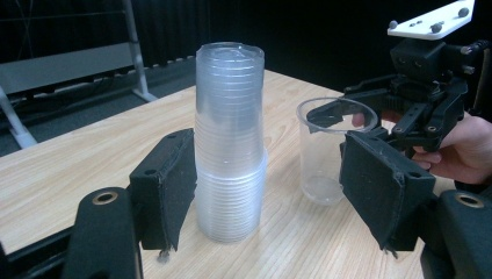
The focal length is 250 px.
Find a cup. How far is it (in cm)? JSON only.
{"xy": [323, 150], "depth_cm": 22.0}
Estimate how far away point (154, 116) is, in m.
0.466
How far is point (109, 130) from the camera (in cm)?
42.0
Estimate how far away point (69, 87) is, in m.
1.878
